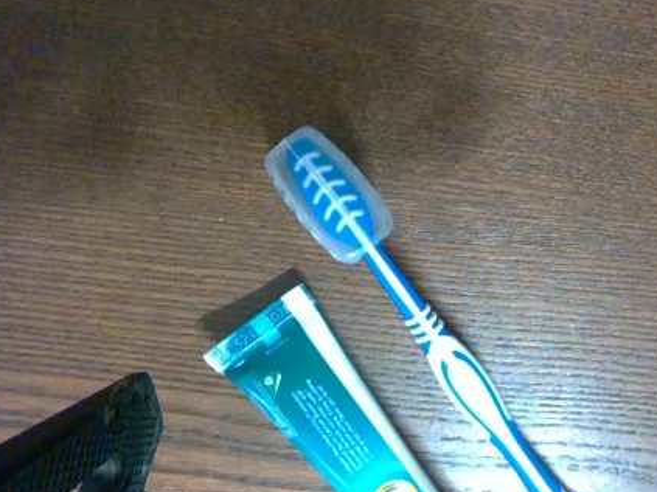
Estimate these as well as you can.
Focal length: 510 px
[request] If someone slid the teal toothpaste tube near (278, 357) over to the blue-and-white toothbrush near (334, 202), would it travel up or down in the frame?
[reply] up
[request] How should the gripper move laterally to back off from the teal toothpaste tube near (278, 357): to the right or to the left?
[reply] right
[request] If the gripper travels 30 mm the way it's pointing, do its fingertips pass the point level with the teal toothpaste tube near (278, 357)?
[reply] Nope.
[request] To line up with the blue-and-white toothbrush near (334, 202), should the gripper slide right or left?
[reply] left
